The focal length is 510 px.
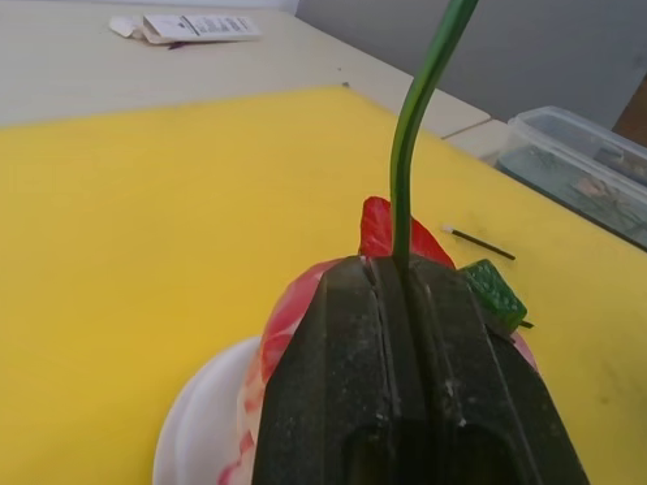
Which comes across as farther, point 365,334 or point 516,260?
point 516,260

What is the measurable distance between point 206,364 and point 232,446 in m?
0.043

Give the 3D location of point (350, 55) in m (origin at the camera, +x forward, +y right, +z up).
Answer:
(0.719, 0.039, 0.266)

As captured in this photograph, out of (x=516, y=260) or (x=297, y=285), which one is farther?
(x=516, y=260)

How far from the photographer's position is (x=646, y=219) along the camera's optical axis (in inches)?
15.78

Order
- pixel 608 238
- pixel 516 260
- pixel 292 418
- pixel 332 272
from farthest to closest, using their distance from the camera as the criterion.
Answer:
1. pixel 608 238
2. pixel 516 260
3. pixel 332 272
4. pixel 292 418

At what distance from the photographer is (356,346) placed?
63mm

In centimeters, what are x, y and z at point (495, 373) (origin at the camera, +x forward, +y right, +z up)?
(6.1, 2.1, -1.6)

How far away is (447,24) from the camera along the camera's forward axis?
0.069m

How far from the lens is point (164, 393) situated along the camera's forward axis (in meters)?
0.180

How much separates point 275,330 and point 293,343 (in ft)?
0.193

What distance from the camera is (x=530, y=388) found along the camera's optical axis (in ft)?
0.203

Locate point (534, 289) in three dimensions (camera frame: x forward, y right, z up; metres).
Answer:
(0.306, 0.128, -0.028)

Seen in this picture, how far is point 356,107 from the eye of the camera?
484 mm

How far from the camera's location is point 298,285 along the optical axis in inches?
5.36

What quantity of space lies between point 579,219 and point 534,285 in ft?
0.478

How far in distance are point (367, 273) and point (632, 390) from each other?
242mm

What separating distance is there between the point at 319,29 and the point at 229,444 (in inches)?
32.10

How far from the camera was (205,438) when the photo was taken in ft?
0.516

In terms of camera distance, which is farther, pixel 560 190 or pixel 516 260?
pixel 560 190

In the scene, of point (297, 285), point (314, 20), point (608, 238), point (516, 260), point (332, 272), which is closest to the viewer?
point (332, 272)

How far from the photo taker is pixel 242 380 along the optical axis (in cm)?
16.8

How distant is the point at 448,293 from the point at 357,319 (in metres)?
0.014
